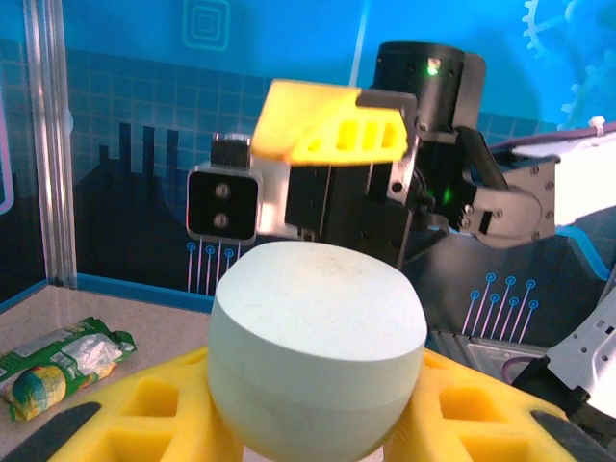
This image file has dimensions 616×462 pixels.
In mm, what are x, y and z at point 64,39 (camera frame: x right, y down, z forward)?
(-399, -313, 608)

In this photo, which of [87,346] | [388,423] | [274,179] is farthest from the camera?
[87,346]

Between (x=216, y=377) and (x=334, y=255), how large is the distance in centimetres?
3.8

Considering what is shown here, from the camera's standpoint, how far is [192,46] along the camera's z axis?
599 millimetres

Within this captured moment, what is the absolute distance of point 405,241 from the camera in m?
0.18

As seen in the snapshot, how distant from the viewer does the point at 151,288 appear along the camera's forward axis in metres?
0.74

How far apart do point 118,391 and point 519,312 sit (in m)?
0.77

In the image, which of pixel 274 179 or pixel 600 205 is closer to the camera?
pixel 274 179

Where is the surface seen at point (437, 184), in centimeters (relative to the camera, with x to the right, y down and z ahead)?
(9.2, -3.3, 26.6)

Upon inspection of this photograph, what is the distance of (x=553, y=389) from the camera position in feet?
1.20

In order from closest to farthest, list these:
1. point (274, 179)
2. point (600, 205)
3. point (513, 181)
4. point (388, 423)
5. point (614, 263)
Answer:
point (388, 423) → point (274, 179) → point (513, 181) → point (600, 205) → point (614, 263)

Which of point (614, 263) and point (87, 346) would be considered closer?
point (87, 346)

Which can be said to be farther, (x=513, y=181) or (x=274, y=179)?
(x=513, y=181)

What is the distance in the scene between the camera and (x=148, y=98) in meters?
0.63

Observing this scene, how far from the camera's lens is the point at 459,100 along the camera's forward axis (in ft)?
0.80

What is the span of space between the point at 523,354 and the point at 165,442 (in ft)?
2.52

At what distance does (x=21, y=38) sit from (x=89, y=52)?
91 mm

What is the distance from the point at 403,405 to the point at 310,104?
0.10 m

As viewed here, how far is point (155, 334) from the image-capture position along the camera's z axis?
0.59 metres

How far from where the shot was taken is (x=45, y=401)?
1.374ft

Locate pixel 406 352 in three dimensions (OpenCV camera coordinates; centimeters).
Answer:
(1.6, 2.0, 6.1)

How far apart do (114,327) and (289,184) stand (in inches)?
20.29

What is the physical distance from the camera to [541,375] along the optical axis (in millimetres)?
382
